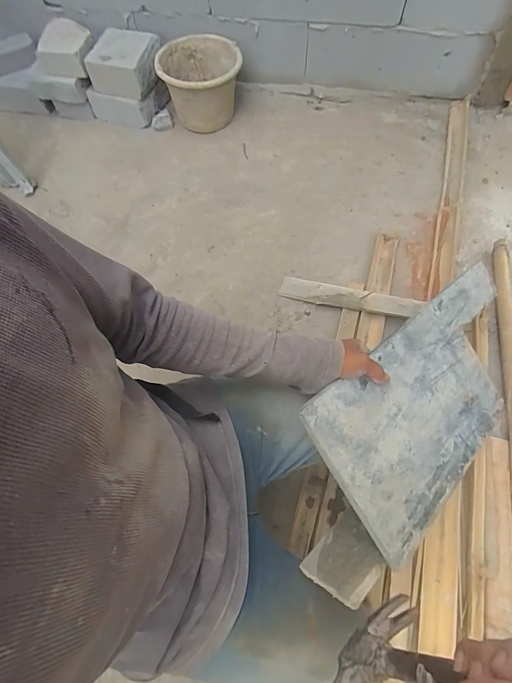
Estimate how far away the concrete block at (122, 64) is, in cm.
120.6
